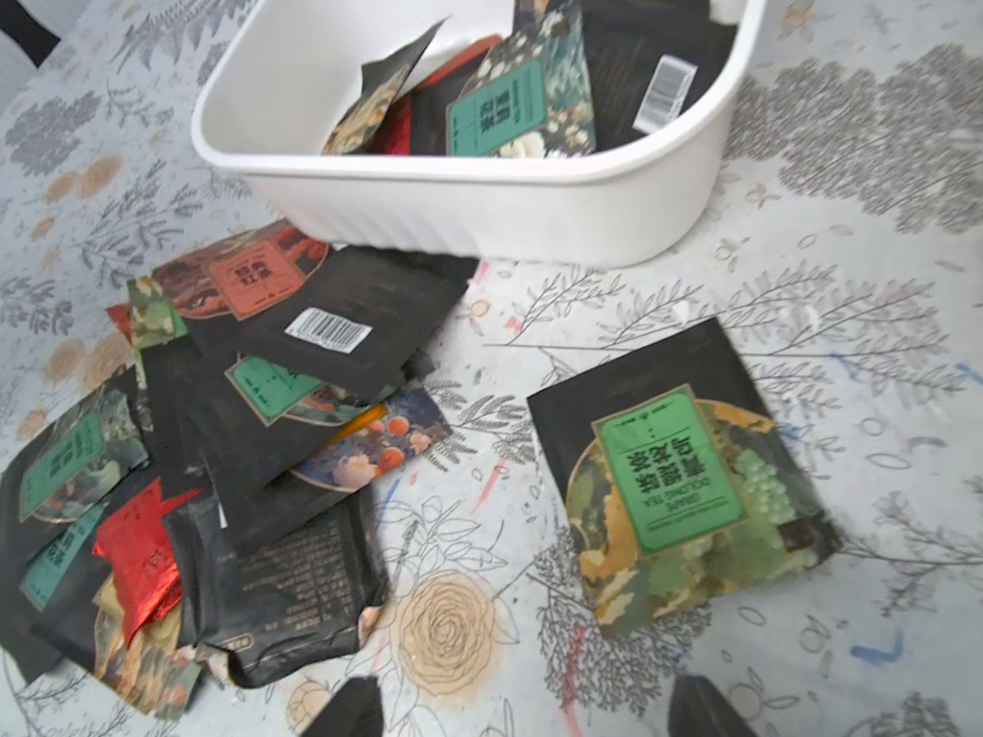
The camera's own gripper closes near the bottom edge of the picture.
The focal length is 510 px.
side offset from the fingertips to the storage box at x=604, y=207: 0.026 metres to the right
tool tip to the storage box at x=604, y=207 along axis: 0.123 metres
